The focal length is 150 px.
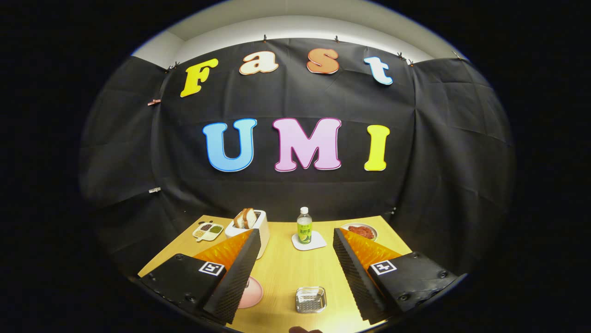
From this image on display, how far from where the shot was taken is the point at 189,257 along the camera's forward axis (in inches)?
2.49

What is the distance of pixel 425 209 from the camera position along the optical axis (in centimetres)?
67.4

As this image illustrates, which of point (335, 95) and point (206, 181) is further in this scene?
point (206, 181)

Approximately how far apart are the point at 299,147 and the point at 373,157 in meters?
0.417

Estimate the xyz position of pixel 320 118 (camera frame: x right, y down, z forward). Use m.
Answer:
(0.105, -0.311, 0.713)

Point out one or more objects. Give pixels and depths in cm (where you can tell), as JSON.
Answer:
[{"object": "pink plate", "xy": [251, 293]}, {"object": "white coaster", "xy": [317, 242], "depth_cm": 60.2}, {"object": "wire cutlery holder", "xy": [310, 299]}, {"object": "small divided dish", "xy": [208, 231], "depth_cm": 66.9}]

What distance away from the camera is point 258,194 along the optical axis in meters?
0.825

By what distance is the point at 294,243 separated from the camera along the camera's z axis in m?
0.602

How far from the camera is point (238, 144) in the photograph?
2.432 feet

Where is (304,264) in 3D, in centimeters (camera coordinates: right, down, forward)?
(2.1, 39.9, 47.3)

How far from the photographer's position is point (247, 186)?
811 millimetres

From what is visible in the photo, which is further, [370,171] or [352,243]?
[370,171]

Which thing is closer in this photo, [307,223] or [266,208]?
[307,223]

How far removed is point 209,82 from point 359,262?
3.399 feet

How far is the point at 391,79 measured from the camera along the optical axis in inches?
24.92

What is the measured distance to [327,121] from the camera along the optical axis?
2.351 feet

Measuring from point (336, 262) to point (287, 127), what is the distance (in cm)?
72.3

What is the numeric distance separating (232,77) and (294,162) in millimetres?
667
